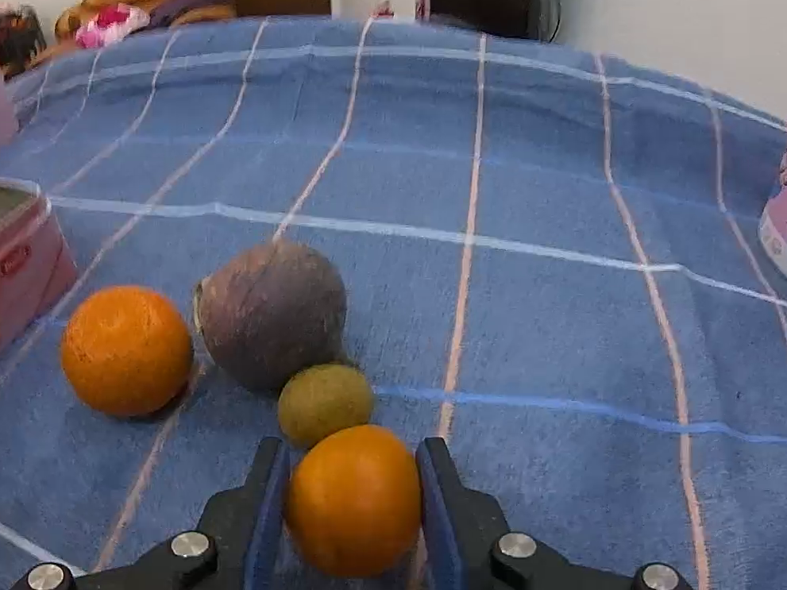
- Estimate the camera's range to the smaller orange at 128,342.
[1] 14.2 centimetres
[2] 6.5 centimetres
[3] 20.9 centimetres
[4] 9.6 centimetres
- [1]
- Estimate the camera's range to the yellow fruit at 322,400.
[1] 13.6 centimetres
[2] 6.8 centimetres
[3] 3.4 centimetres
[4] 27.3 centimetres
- [1]
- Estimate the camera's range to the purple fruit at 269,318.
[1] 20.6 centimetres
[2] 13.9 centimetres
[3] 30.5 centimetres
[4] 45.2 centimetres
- [2]
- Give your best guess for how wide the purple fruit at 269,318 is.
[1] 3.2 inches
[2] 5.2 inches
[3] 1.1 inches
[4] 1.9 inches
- [4]
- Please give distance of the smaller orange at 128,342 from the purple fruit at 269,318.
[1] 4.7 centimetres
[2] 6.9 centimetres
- [1]
